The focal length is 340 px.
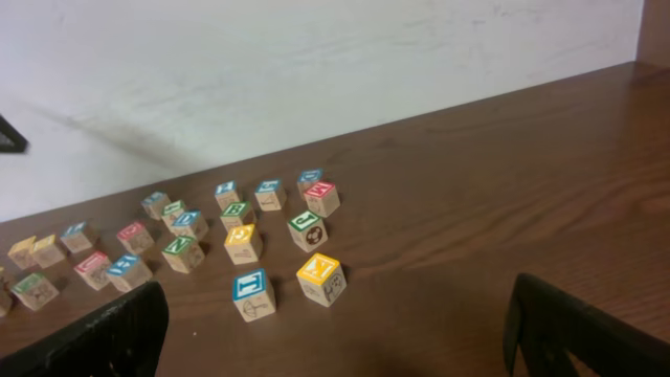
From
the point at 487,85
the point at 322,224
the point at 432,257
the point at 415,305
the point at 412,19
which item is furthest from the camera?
the point at 487,85

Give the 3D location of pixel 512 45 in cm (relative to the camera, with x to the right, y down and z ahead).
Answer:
(31.0, -24.3, 57.8)

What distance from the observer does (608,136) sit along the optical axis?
1.376 feet

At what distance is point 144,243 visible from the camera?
1.475ft

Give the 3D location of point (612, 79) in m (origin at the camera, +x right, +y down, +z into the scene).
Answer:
(0.465, -0.178, 0.556)

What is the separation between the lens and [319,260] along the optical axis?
0.309 m

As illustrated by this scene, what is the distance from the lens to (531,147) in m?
0.443

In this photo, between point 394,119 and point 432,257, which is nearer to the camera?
point 432,257

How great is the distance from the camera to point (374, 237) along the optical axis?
366 mm

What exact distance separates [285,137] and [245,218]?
240 millimetres

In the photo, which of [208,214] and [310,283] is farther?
[208,214]

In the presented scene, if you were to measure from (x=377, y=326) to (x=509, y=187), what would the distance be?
0.740 ft

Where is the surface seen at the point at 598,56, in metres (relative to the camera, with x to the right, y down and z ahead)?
(0.476, -0.234, 0.600)

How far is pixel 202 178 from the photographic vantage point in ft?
1.982

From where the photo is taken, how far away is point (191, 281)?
0.378 metres

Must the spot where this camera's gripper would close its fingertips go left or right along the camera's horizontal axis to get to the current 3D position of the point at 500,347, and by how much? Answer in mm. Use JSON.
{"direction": "right", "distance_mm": 119}

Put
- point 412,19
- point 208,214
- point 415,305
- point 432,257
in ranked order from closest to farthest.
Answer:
1. point 415,305
2. point 432,257
3. point 208,214
4. point 412,19

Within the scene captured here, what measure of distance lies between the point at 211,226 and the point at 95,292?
0.497 ft

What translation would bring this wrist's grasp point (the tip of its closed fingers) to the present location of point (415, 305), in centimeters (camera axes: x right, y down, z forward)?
(7.0, 6.4, 18.7)

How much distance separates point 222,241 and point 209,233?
34 mm

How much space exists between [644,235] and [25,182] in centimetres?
90.2

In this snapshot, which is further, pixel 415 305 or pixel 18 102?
pixel 18 102

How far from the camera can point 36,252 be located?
0.461m

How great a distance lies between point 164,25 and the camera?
516 millimetres

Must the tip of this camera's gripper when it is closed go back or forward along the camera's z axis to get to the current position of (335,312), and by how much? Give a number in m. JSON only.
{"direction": "forward", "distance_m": 0.201}

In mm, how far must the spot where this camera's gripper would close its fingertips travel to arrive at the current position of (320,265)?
212

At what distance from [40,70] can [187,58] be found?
0.233 meters
